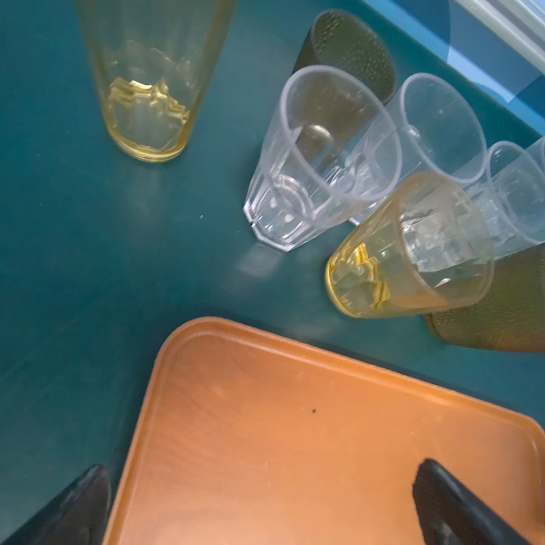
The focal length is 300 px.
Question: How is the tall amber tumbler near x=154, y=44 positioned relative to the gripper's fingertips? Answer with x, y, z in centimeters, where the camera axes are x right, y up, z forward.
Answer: (-4.8, 16.1, 4.6)

